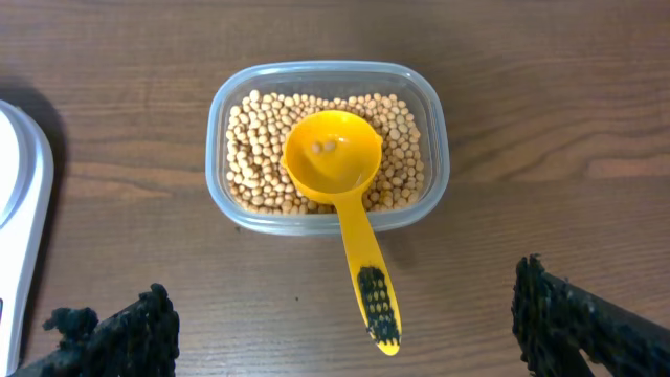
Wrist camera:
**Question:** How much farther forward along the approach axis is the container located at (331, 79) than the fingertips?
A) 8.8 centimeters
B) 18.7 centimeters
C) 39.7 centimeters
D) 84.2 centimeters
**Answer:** B

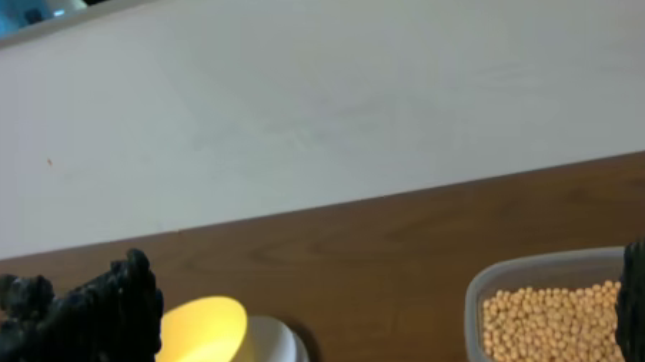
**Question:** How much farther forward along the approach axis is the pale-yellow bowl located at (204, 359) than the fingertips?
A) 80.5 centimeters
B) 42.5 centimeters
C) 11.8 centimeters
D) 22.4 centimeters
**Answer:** D

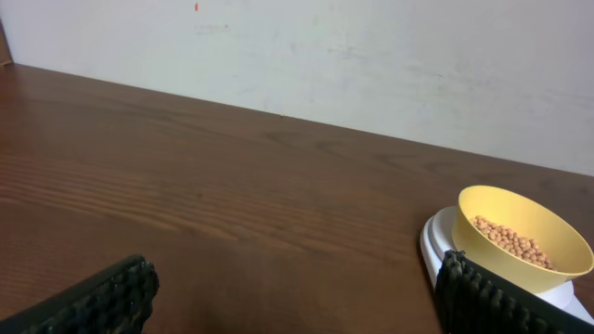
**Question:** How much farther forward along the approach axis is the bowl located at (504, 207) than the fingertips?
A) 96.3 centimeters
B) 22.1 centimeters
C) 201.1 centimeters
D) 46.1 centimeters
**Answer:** B

